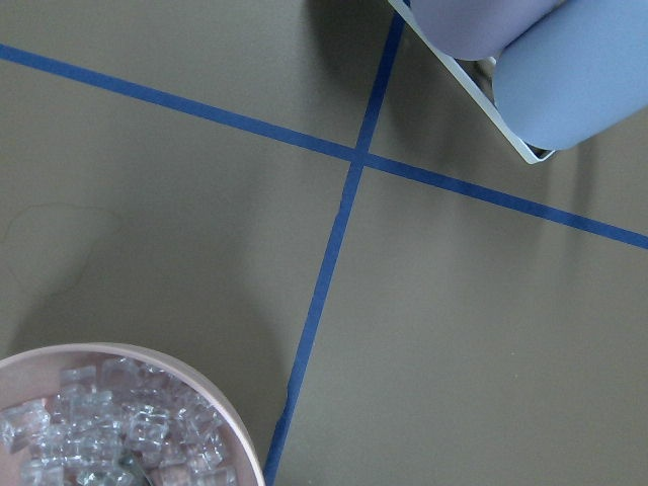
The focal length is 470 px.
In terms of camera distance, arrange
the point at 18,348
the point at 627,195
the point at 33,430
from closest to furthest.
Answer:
the point at 33,430 < the point at 18,348 < the point at 627,195

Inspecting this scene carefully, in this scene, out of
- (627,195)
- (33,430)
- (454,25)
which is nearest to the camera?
(454,25)

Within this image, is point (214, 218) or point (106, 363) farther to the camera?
point (214, 218)

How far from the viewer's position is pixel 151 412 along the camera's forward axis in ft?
1.004

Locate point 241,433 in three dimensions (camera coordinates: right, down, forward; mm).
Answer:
(-45, 104, 253)

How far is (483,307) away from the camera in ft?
1.186

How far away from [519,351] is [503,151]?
156 mm

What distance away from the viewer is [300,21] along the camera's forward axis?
0.346 metres

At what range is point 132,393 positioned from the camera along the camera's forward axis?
1.000 feet

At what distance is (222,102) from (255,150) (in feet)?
0.138

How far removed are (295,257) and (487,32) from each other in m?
0.194

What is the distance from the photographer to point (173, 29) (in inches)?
13.38

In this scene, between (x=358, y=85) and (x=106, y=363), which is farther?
(x=358, y=85)

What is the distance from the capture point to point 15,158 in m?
0.334

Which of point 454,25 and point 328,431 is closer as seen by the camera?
point 454,25

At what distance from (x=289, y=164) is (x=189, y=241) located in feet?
0.303

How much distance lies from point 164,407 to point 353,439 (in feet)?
0.468

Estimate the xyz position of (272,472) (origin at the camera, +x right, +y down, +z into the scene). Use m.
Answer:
(-0.039, 0.174, 0.352)

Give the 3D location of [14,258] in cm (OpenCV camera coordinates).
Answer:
(-22.3, 1.2, 33.5)

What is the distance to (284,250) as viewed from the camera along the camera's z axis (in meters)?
0.349

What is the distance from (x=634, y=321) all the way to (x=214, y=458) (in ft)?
1.100

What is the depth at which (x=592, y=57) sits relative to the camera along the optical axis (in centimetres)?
23.2

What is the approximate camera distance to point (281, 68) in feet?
1.135
